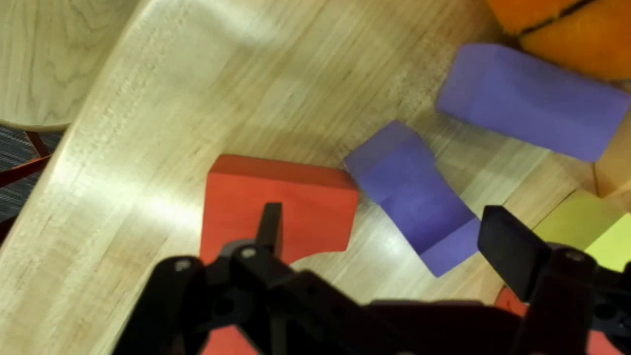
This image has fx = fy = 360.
Input: Let me know the depth of the spot at pixel [528, 288]. [cm] Tell me briefly.
Output: It's roughly 13 cm from the lens.
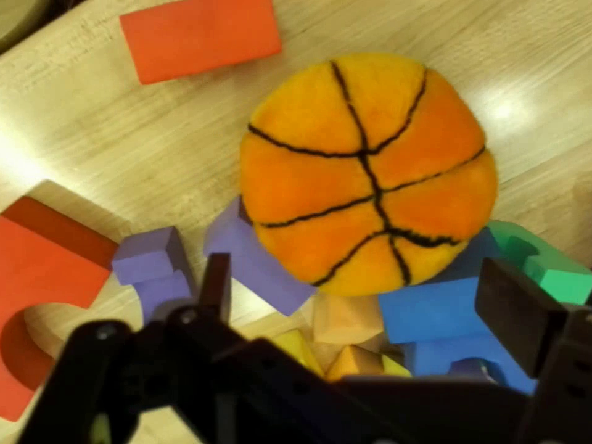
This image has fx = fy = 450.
Input: Let me know the depth of the spot at pixel [501, 260]. [cm] Tell me briefly.
Output: It's roughly 15 cm from the lens.
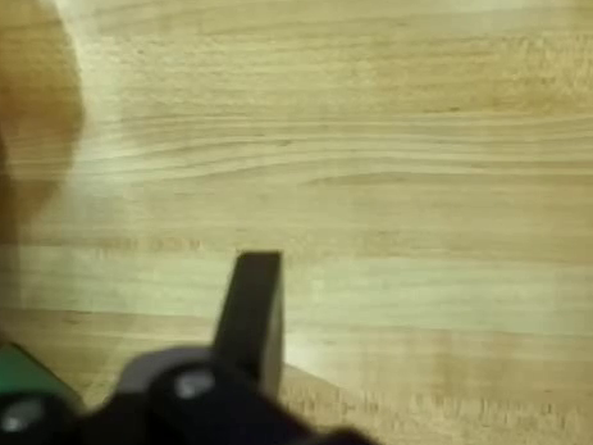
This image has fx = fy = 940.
Input: Let me know the depth of the spot at pixel [5, 226]. [cm] Tell me briefly.
Output: It's roughly 37 cm from the lens.
